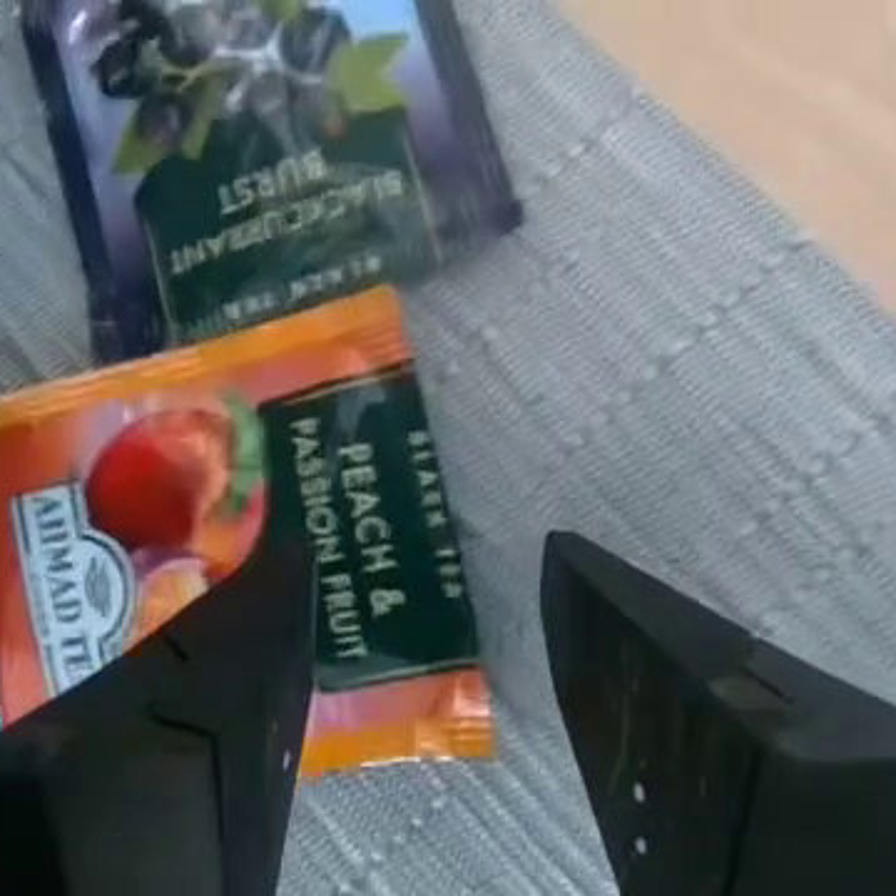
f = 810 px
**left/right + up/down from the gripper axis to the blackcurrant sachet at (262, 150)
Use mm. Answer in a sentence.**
The in-plane displacement from the gripper axis to the blackcurrant sachet at (262, 150) amounts to 25 mm left and 55 mm up.

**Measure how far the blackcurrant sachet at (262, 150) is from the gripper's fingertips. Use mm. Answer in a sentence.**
Distance from the claw tips to the blackcurrant sachet at (262, 150) is estimated at 68 mm.

